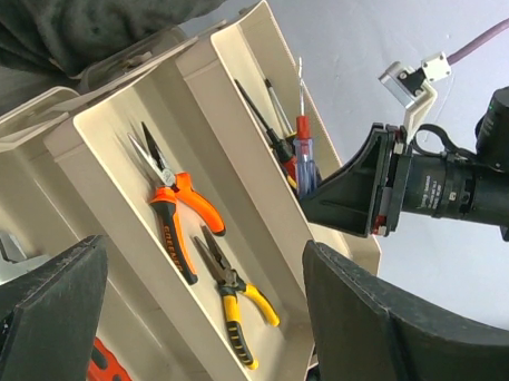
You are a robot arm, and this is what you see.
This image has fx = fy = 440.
To grasp the screwdriver tray at (50, 174), the jaws have to slide left.
Moving straight along its axis, the tool tip reaches the level of the screwdriver tray at (50, 174) after 225 mm.
